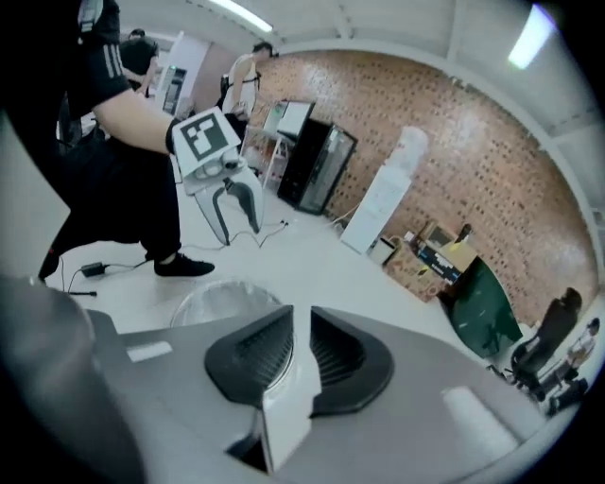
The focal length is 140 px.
Is point <337, 120> out past 300 cm from the camera? True or false?
Answer:
false
Checking: how far is point <285, 218> from my camera right now?
Answer:
142.1 cm
Guess how far point <198, 271> is from the lens.
Answer:
55.0 cm
So how far away from us is point <327, 285> in this picture?
Answer:
86.4 cm
Estimate the distance from the camera to point <352, 240>.
Answer:
141.8 cm
Please report the distance between the lens and point <378, 318>.
Answer:
76.8 cm
From this vantage point, how far off is point <433, 255>?
Answer:
102.2 cm
